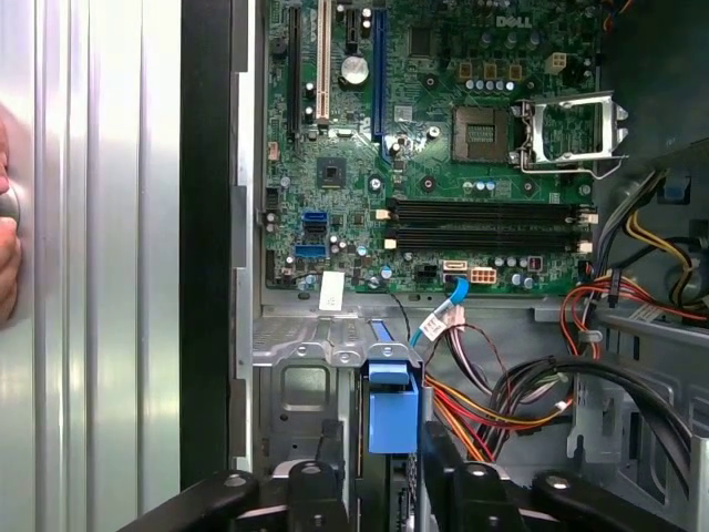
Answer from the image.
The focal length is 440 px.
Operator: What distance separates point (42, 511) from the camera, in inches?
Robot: 13.5 in or so.
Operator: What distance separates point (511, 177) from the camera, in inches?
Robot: 12.9 in or so.
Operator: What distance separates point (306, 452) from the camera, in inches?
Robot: 13.5 in or so.
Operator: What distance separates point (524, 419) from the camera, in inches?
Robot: 10.8 in or so.
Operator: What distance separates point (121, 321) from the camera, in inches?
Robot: 13.4 in or so.
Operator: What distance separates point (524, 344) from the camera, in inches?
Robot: 13.5 in or so.
